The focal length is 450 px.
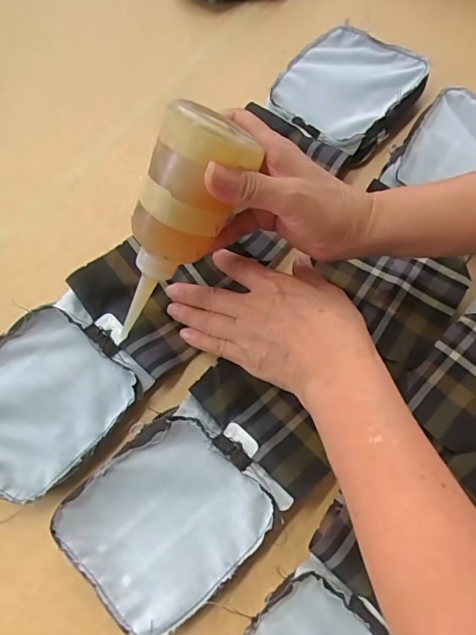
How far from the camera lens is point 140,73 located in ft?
1.54

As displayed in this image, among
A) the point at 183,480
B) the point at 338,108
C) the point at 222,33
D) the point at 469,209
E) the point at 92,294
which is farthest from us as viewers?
the point at 222,33

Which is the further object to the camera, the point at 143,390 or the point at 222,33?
the point at 222,33

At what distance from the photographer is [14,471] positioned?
0.33m

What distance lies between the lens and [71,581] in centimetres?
32.8

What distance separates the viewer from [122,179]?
431 mm

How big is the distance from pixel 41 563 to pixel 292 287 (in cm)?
27.4

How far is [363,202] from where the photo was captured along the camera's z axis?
301 millimetres

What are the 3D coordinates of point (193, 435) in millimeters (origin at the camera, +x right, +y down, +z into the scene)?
(-33, 88, 335)

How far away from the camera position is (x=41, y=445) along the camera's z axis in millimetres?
338

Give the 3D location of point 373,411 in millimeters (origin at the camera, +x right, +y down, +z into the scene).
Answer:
(74, 51, 244)

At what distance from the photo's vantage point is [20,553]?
0.33 m

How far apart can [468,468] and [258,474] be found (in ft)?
0.50

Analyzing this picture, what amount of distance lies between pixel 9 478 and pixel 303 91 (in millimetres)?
430

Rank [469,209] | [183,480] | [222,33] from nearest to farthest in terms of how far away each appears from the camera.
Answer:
[469,209] < [183,480] < [222,33]

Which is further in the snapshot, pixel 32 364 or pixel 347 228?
pixel 32 364

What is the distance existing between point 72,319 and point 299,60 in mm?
337

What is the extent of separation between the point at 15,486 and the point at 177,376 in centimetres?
14.2

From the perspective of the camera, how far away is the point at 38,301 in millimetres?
390

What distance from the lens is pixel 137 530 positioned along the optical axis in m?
0.32

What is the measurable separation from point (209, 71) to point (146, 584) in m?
0.48

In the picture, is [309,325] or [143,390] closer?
[309,325]

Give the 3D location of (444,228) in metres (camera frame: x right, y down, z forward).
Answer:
(0.136, -0.059, 0.296)
